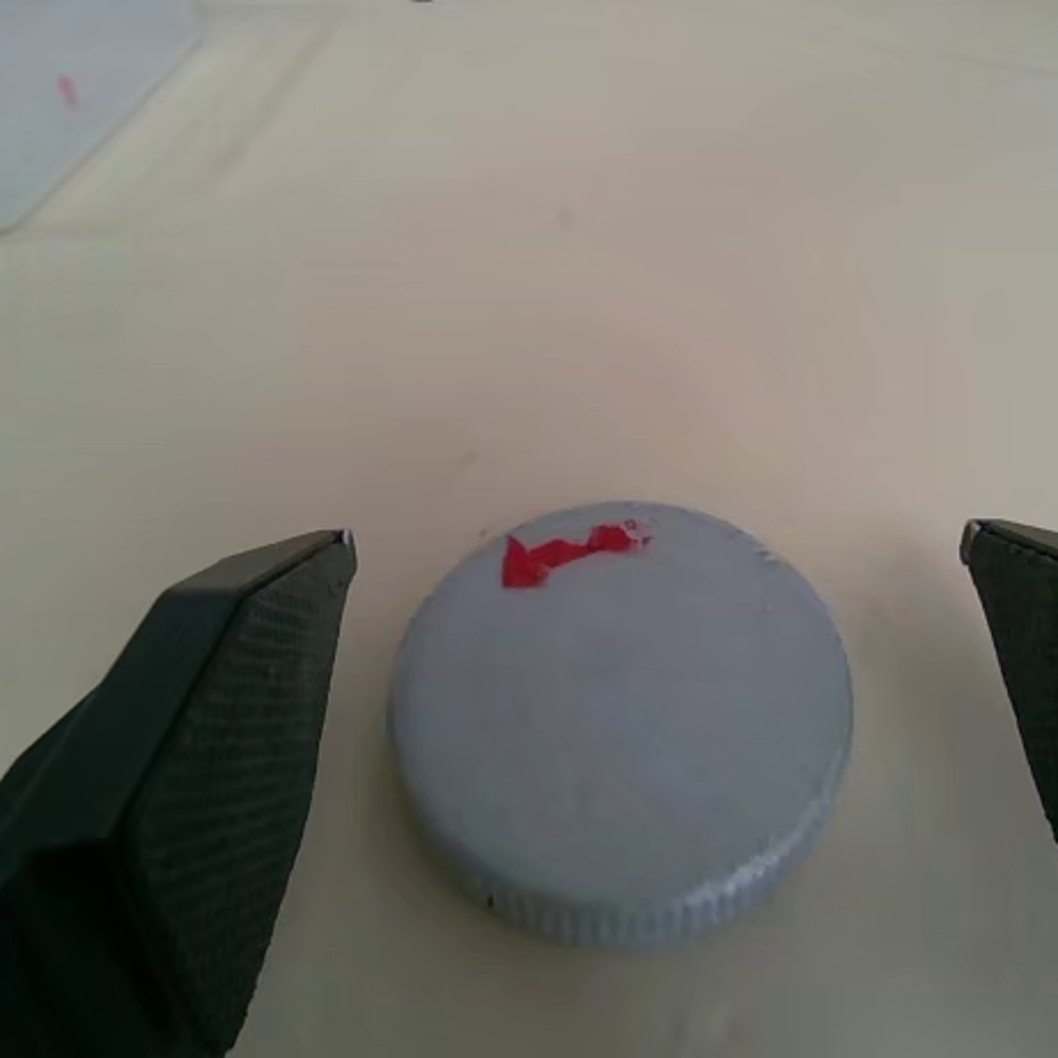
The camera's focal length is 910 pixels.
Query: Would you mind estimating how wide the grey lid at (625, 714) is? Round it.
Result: 2 inches.
